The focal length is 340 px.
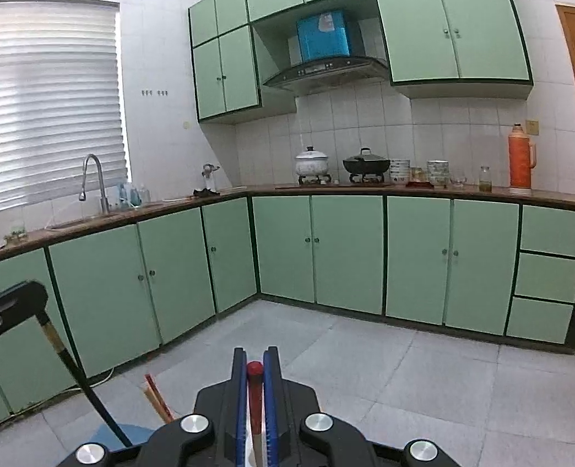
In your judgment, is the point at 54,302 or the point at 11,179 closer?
the point at 54,302

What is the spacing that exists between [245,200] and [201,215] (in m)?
0.417

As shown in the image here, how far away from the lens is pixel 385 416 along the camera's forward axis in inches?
44.90

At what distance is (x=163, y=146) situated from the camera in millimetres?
2307

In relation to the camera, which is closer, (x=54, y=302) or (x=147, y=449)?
(x=147, y=449)

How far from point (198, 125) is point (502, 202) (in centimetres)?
220.4

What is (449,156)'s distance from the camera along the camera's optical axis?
1986 mm

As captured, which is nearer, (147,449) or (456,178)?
(147,449)

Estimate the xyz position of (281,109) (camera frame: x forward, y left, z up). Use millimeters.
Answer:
(2453, 33, 946)

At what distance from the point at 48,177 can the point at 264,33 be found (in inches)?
69.89

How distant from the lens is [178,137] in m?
2.403

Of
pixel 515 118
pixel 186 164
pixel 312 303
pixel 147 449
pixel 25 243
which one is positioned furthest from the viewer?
pixel 186 164

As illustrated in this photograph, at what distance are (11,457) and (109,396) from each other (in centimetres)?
59.1

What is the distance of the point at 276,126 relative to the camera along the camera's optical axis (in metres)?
2.691

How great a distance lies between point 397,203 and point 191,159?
1598 millimetres

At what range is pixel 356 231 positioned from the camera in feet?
6.239

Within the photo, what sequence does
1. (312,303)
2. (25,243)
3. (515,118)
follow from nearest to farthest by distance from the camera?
(25,243) → (515,118) → (312,303)

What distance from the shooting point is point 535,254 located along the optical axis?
1.333 meters

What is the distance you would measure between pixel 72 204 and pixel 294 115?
5.742 feet

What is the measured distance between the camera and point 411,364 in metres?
1.468

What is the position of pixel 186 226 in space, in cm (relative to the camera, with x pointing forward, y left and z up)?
(184.7, 56.6, 4.8)

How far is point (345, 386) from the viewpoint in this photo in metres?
1.364

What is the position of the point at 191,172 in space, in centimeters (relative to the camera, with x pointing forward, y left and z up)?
(252.5, 73.0, 48.7)
